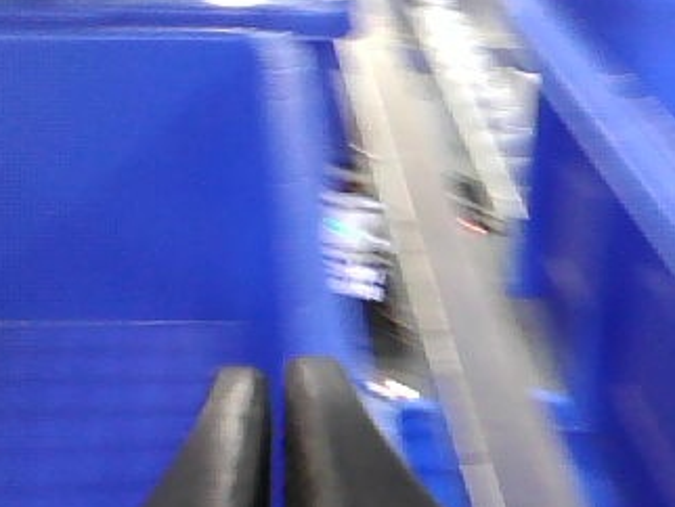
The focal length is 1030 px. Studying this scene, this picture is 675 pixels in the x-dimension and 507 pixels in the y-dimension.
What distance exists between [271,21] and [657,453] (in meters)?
0.240

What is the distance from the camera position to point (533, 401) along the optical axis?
46.2cm

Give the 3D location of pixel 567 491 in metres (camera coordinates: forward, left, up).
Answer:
(0.418, -0.088, -0.091)

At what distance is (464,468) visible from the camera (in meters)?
0.435

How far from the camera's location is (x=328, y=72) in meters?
0.489

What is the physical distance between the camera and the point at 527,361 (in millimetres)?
486

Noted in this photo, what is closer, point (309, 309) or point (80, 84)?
point (309, 309)

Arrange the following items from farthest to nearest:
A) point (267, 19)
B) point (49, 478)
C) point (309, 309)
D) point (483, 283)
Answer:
1. point (483, 283)
2. point (267, 19)
3. point (49, 478)
4. point (309, 309)

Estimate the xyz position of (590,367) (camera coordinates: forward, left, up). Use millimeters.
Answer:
(455, -106, -48)

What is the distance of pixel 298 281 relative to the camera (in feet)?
1.015

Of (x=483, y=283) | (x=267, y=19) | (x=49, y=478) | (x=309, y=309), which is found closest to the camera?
(x=309, y=309)

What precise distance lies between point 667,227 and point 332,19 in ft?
0.657

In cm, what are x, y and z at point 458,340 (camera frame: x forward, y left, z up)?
(49.6, -5.6, -4.0)

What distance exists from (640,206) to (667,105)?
194 millimetres

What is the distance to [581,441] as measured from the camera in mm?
464

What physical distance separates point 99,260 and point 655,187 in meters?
0.269

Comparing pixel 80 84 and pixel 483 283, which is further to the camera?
pixel 483 283

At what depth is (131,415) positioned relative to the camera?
459 mm

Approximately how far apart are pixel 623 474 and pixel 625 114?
0.150 metres

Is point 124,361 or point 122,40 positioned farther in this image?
point 124,361

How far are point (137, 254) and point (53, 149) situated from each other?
66 mm

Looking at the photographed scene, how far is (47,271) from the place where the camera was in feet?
1.637

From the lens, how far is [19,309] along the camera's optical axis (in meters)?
0.506
